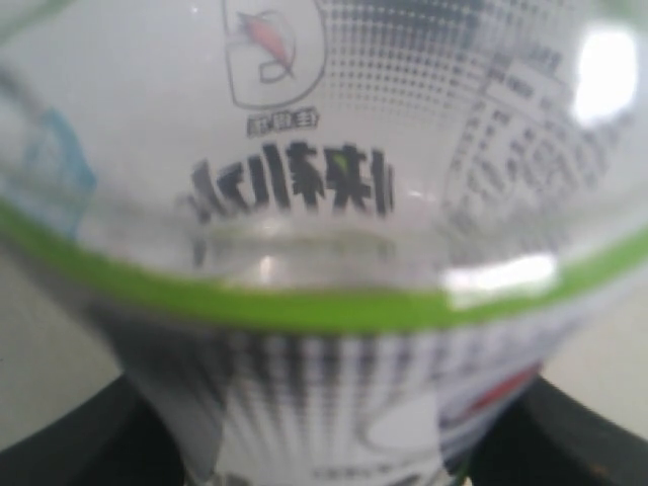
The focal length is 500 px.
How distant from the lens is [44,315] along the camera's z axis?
0.169 metres

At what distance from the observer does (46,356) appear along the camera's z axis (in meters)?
0.162

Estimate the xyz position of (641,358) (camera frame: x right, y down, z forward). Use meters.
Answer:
(0.153, 0.065, 0.243)

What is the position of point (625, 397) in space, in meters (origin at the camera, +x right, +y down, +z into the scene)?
(0.135, 0.077, 0.225)

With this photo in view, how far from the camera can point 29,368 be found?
0.519ft

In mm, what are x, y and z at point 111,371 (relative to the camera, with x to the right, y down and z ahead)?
(-69, 48, 165)

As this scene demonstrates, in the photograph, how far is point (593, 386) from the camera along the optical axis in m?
0.223

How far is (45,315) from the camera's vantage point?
0.169 m

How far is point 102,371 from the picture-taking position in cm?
16.4

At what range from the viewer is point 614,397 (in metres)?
0.223

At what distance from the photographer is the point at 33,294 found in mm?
172

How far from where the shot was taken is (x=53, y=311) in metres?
0.171
